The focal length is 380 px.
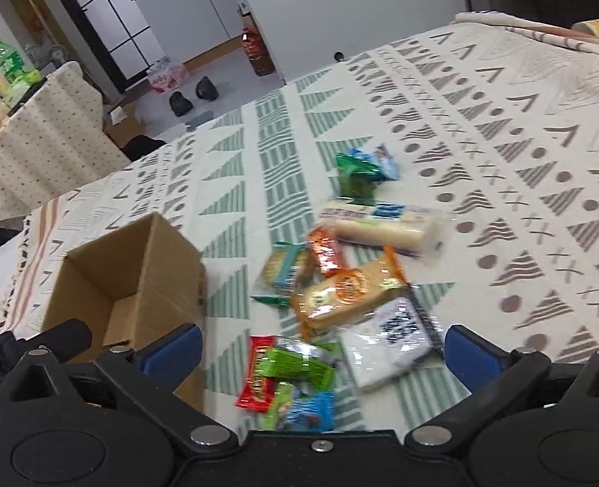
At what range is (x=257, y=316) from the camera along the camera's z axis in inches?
13.82

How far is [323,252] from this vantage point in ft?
1.096

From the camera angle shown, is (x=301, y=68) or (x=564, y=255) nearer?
(x=564, y=255)

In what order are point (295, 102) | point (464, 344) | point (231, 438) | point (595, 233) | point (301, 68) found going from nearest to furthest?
point (231, 438)
point (464, 344)
point (595, 233)
point (295, 102)
point (301, 68)

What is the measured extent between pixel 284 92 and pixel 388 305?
1.640 ft

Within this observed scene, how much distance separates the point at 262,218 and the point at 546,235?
31.0cm

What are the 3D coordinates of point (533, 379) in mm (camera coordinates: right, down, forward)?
(52, 31, 69)

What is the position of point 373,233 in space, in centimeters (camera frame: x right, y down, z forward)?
(6.6, -0.9, 33.2)

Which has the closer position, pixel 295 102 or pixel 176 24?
pixel 295 102

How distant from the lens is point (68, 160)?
34.09 inches

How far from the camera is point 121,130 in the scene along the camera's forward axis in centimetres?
192.1

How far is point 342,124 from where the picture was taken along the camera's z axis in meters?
0.507

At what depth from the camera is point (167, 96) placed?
91.89 inches

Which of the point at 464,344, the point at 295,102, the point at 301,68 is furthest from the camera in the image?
the point at 301,68

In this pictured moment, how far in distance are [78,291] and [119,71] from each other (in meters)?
3.301

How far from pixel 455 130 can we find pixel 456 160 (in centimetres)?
5.6

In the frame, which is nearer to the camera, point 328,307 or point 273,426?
point 273,426

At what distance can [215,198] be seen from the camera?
519mm

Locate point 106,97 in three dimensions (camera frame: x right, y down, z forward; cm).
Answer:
(-177.8, -130.8, 293.9)

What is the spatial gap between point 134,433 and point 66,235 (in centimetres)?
76.9

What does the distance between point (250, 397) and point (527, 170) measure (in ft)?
1.112

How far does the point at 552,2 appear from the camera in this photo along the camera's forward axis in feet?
1.556

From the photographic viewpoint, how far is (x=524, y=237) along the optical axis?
11.16 inches
